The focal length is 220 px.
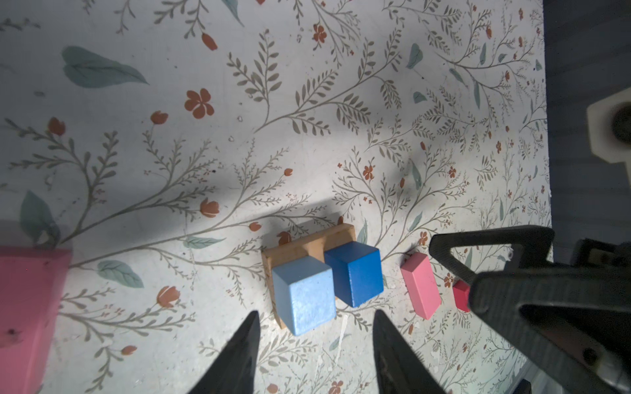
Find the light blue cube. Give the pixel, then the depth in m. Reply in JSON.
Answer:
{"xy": [304, 295], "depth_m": 0.127}

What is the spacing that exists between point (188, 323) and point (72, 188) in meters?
0.092

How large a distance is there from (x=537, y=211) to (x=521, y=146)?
13.8 centimetres

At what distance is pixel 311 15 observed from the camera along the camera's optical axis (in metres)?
0.172

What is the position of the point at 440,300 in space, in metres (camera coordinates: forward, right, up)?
(0.245, 0.137, -0.107)

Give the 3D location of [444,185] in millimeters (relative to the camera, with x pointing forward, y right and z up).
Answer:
(267, 155, 14)

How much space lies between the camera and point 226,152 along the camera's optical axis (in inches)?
5.72

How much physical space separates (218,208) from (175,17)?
10.8 cm

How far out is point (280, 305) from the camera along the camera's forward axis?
140mm

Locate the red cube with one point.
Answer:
[461, 296]

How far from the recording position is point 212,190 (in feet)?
0.465

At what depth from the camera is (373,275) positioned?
15.4 centimetres

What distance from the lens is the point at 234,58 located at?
0.478 feet

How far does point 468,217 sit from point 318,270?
260 mm

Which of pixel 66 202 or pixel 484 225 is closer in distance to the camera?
pixel 66 202

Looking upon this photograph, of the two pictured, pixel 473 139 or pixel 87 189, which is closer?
pixel 87 189

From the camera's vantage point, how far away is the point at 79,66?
0.110 meters

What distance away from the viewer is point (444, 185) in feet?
0.881
